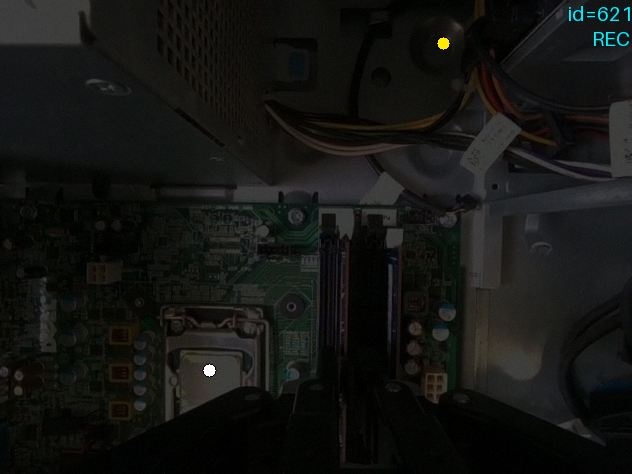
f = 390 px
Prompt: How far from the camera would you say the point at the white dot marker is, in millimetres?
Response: 186

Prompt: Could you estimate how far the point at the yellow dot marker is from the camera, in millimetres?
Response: 195

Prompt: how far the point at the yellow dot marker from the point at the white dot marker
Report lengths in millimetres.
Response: 198

